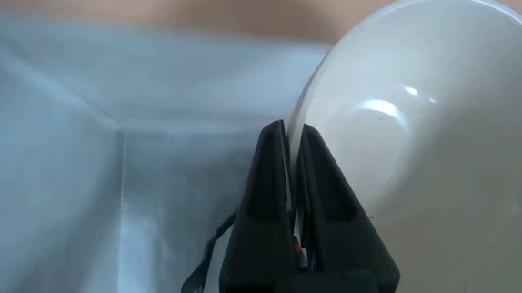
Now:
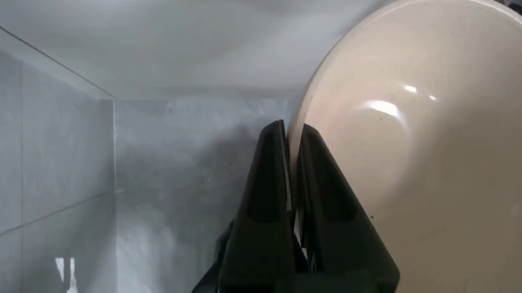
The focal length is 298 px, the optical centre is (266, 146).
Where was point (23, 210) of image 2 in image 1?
[69, 214]
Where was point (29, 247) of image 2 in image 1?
[69, 242]
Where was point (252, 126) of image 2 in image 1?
[239, 153]
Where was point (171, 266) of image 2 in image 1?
[165, 272]
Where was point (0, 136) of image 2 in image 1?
[63, 161]
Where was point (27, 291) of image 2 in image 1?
[66, 275]
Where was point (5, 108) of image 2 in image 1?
[66, 141]
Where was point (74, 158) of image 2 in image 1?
[97, 177]
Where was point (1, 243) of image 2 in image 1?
[57, 236]
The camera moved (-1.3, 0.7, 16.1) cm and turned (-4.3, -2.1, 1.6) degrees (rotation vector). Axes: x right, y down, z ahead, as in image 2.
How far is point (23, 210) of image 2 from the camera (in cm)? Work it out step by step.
Match in image 1: (69, 214)
Lens distortion: small
With the camera's turn undone = (69, 214) rotated by (4.3, 2.1, -1.6) degrees = (89, 195)
Shift in x = 89 − 23 = 66 px
Pixels from centre = 89 − 266 = -177 px
Depth = (focal length × move right − pixels from centre × move ahead) ÷ shift = (298 × (-1.3) − (-177) × 16.1) ÷ 66 = (-387.4 − (-2849.7)) ÷ 66 = 2462.3 ÷ 66 = 37.3 cm
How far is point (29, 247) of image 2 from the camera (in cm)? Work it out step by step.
Match in image 1: (69, 242)
Lens distortion: small
With the camera's turn undone = (69, 242) rotated by (4.3, 2.1, -1.6) degrees = (91, 221)
Shift in x = 91 − 29 = 62 px
Pixels from centre = 91 − 266 = -175 px
Depth = (focal length × move right − pixels from centre × move ahead) ÷ shift = (298 × (-1.3) − (-175) × 16.1) ÷ 62 = (-387.4 − (-2817.5)) ÷ 62 = 2430.1 ÷ 62 = 39.2 cm
